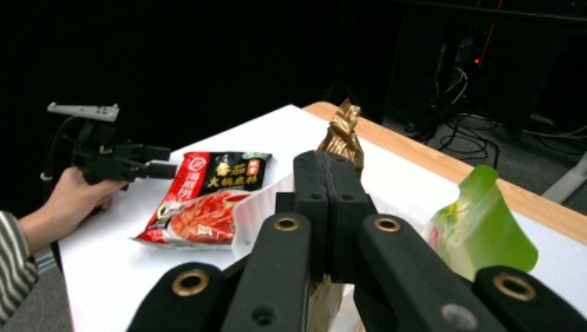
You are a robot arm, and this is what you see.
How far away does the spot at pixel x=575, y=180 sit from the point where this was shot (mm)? 1298 mm
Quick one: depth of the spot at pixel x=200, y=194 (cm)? 45.1 cm
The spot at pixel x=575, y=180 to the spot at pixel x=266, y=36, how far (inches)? 58.7 in
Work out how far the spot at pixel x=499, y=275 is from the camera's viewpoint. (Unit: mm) 57 mm
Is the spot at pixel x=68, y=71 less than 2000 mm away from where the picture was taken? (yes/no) yes
